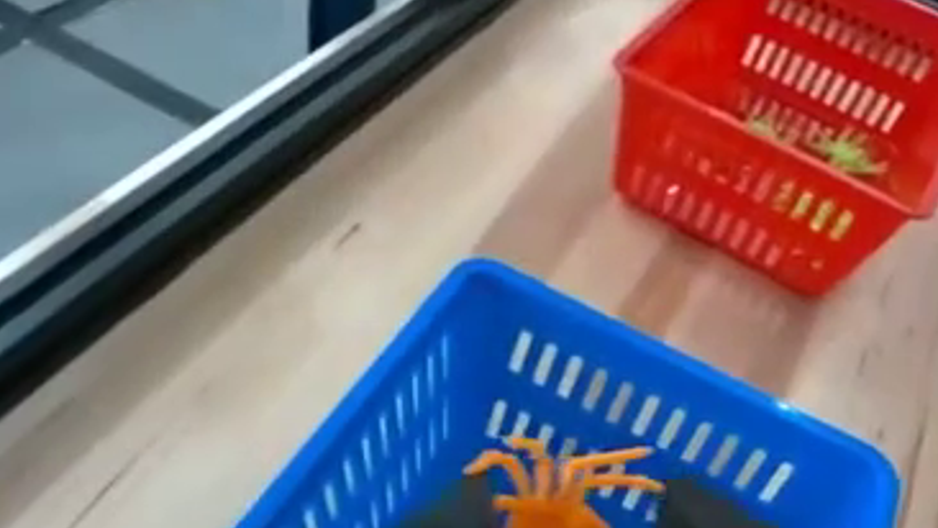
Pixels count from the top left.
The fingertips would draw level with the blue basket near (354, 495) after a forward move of 6.7 centimetres.
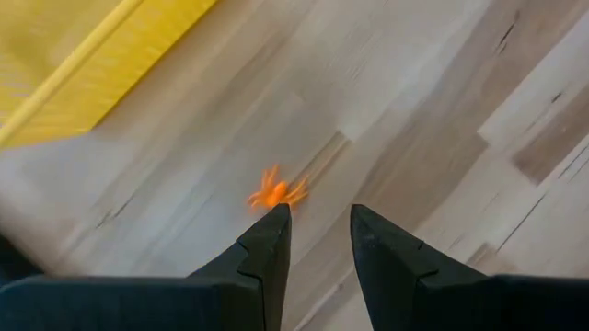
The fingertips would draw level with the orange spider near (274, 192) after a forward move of 5.2 centimetres.
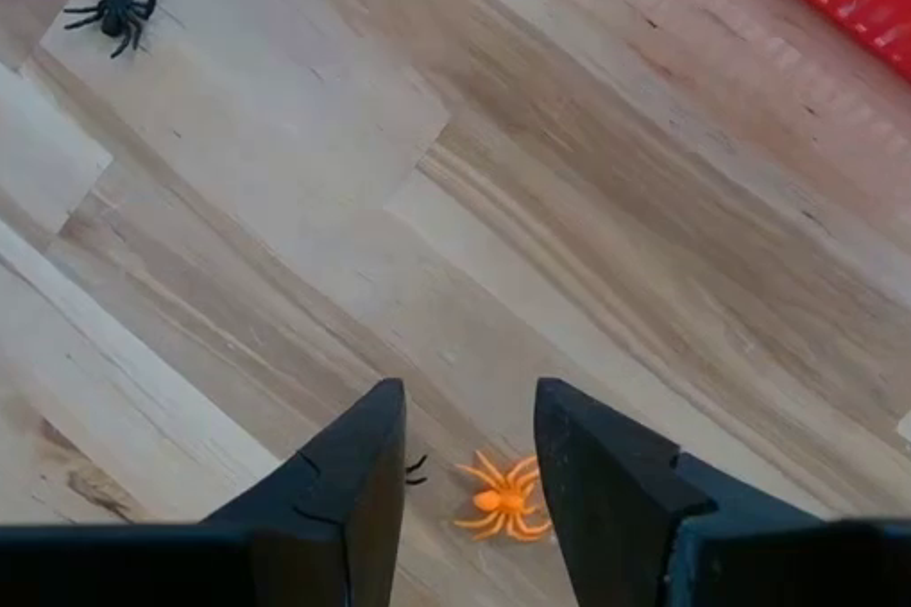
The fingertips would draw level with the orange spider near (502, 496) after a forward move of 5.9 centimetres.
